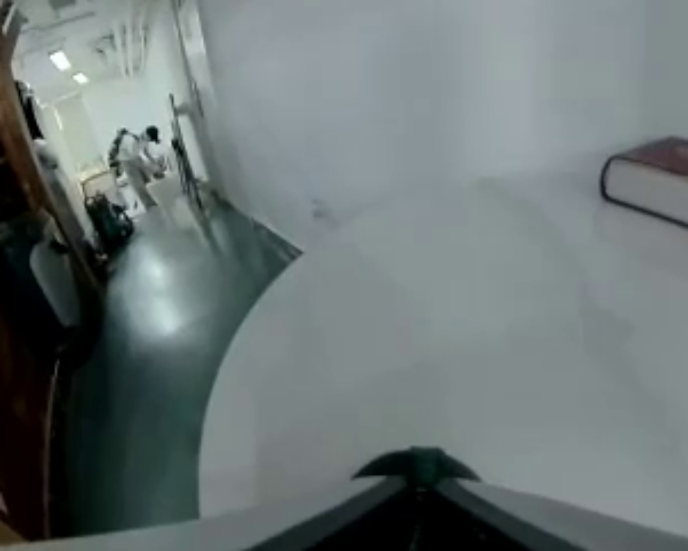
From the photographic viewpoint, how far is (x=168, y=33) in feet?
9.789

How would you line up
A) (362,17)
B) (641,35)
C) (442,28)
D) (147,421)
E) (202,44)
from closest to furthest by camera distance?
(641,35) → (442,28) → (362,17) → (147,421) → (202,44)

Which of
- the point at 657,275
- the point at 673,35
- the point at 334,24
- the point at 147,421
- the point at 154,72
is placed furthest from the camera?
the point at 154,72

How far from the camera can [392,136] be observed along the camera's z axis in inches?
35.10

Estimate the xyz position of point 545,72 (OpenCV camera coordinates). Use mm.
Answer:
(309, -345, 465)

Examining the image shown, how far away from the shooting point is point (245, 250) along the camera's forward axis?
2.514m

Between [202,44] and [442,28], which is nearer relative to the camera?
[442,28]

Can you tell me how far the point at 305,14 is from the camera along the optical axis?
1008 mm

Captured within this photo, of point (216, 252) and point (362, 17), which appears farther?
point (216, 252)

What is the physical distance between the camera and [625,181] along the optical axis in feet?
0.832

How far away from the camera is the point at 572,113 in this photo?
0.452m

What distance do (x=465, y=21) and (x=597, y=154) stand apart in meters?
0.356

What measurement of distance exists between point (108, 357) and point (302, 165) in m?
1.428

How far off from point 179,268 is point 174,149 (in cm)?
190.8

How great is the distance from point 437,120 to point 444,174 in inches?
5.00

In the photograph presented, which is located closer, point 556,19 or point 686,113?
point 686,113

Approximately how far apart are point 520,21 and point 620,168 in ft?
1.266

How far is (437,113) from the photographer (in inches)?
28.24

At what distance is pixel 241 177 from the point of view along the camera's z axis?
255.3 cm

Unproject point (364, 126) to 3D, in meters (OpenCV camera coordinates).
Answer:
(0.048, -0.432, 0.983)

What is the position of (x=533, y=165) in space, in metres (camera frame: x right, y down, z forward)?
(0.336, -0.210, 0.558)

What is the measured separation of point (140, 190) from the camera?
393.1 cm

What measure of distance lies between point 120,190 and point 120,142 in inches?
21.32
